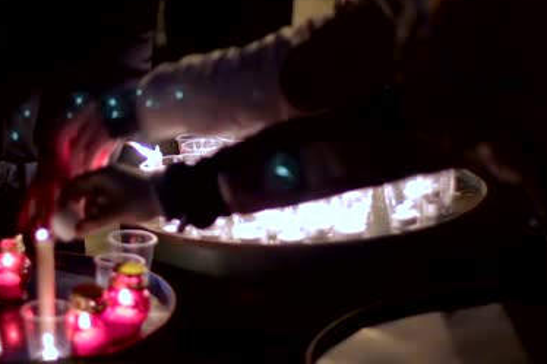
Query: Say how far the round metal tray located at column 294, row 252 is from the lit candle located at column 46, row 279.
Result: 1.6 feet.
Query: Estimate depth: the red glass candle holder located at column 127, row 300.
Result: 6.0 feet.
Query: Estimate how far the spot at column 13, row 275 lies from the red glass candle holder located at column 127, row 300 in the physical scene.
Result: 0.7 feet.
Query: How much distance separates the camera from the lit candle located at column 46, row 279?
Result: 5.5 feet.
Query: Is the clear plastic cup located at column 135, row 243 or is the spot at column 44, row 205 the farther one from the camera?
Result: The clear plastic cup located at column 135, row 243.
